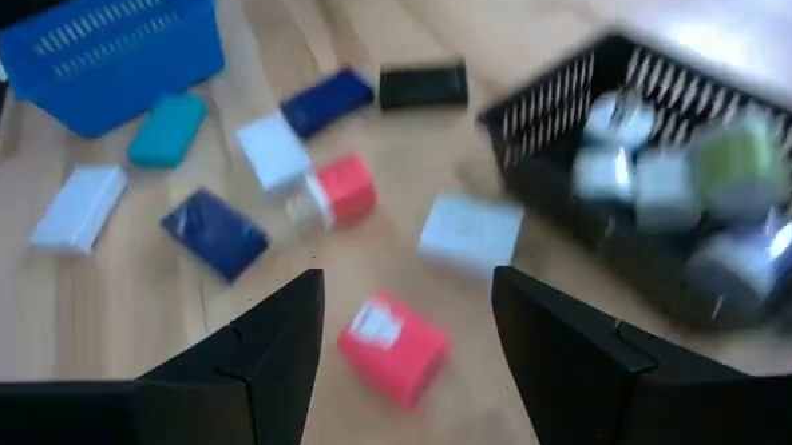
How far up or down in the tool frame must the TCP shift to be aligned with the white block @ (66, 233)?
Move the gripper 4.5 cm down.
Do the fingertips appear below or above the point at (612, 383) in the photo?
In the photo, the fingertips are above the point at (612, 383).
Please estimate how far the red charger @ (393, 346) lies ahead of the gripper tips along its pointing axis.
About 5.7 cm, forward only.
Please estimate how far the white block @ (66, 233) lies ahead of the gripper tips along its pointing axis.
About 15.0 cm, forward only.
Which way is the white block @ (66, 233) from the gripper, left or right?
From what I can see, left.
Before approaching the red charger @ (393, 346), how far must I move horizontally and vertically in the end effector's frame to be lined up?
It's 0.4 cm left and 5.8 cm down.
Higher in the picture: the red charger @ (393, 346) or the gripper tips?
The gripper tips are higher in the picture.
